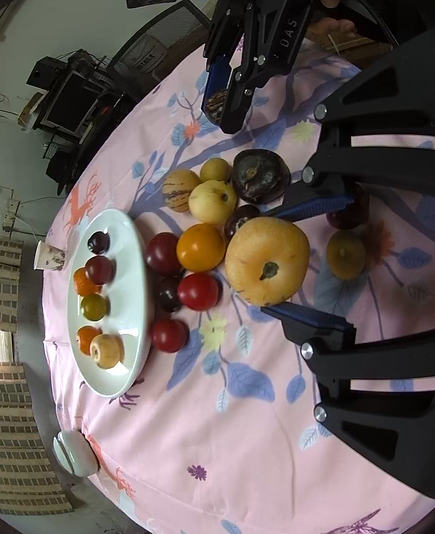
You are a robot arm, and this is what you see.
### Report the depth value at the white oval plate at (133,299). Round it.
0.24 m

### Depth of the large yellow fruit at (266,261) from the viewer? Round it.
0.10 m

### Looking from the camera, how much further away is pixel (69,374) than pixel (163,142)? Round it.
0.13 m

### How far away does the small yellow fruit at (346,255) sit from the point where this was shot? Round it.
0.11 m

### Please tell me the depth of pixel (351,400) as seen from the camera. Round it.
0.06 m

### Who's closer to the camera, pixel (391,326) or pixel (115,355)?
pixel (391,326)

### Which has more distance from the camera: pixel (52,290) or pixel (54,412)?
pixel (54,412)

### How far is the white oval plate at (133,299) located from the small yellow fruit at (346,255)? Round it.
0.22 m

